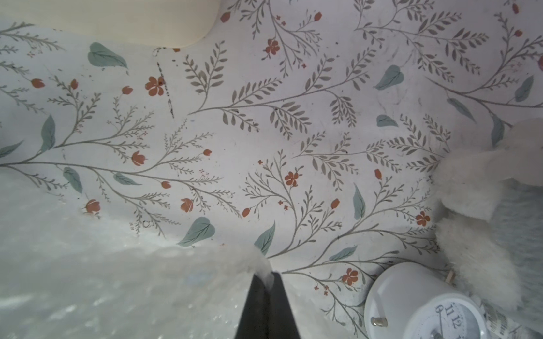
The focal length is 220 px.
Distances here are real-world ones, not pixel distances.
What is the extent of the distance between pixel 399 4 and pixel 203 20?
0.619 feet

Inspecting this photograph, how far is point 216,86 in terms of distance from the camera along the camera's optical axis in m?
0.193

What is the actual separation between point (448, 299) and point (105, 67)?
1.091ft

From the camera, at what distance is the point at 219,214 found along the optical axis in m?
0.199

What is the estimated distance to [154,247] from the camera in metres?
0.195

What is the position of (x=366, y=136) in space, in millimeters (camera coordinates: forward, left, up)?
(213, -92, 30)

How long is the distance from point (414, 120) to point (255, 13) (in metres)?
0.181

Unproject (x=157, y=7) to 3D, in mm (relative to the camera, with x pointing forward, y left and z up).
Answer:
(133, 72, 95)

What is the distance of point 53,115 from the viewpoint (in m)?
0.177

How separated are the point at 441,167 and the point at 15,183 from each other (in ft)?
1.224

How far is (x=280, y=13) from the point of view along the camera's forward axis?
19.7 cm

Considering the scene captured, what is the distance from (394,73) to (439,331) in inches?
8.51

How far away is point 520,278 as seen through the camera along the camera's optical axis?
16.6 cm

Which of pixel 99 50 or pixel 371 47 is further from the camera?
pixel 371 47

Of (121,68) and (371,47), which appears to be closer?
(121,68)

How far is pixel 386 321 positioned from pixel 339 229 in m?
0.077

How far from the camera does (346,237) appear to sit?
216 millimetres

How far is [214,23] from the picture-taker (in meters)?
0.189

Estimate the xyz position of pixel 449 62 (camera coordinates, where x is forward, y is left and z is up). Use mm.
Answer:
(221, -180, 101)

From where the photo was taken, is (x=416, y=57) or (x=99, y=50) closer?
(x=99, y=50)

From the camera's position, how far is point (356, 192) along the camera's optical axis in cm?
21.5
